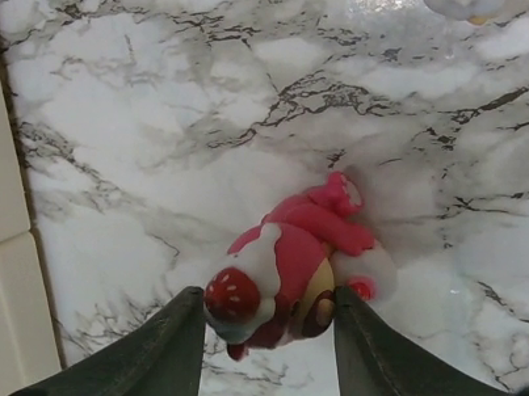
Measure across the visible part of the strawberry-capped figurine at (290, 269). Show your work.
Real span ≈ 3.5 cm
Edges: (262, 220), (326, 330)
Span in pixels = √((326 − 262)² + (330 − 220)²) = 127 px
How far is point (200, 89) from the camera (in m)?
0.176
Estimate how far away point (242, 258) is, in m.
0.129
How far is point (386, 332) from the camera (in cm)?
10.5
